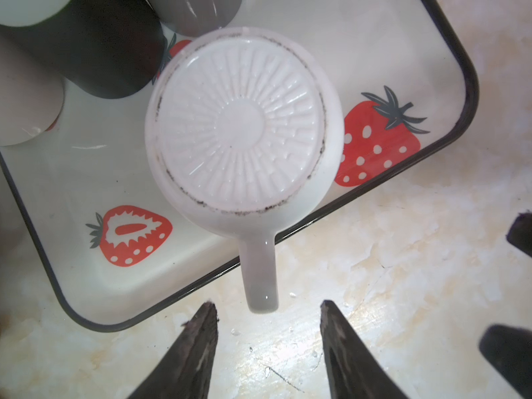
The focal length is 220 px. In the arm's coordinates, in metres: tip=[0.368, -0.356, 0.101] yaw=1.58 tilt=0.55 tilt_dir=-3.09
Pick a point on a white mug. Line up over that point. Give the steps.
White mug: at (240, 131)
Where the gripper would land: (264, 309)
Offset right in the image ≈ -0.009 m
Offset up in the image ≈ 0.075 m
Image right, in the arm's axes = (cos(yaw), sin(yaw)) = (cos(1.58), sin(1.58)) = (-0.009, 1.000)
Image up, in the arm's axes = (-sin(yaw), cos(yaw)) = (-1.000, -0.009)
Move = offset right × image right + offset up × image up = -0.009 × (-0.009, 1.000) + 0.075 × (-1.000, -0.009) = (-0.075, -0.010) m
Target = tip + move = (0.368, -0.356) + (-0.075, -0.010) = (0.293, -0.366) m
Length of the move = √((-0.075)² + (-0.010)²) = 0.076 m
Already lined up (within 0.02 m)? 0.076 ≥ 0.02, so no
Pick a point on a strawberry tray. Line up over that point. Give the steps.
Strawberry tray: at (81, 180)
Where the gripper would land: (264, 309)
Offset right in the image ≈ -0.154 m
Offset up in the image ≈ 0.067 m
Image right, in the arm's axes = (cos(yaw), sin(yaw)) = (cos(1.58), sin(1.58)) = (-0.009, 1.000)
Image up, in the arm's axes = (-sin(yaw), cos(yaw)) = (-1.000, -0.009)
Move = offset right × image right + offset up × image up = -0.154 × (-0.009, 1.000) + 0.067 × (-1.000, -0.009) = (-0.066, -0.155) m
Target = tip + move = (0.368, -0.356) + (-0.066, -0.155) = (0.302, -0.511) m
Length of the move = √((-0.066)² + (-0.155)²) = 0.168 m
Already lined up (within 0.02 m)? 0.168 ≥ 0.02, so no
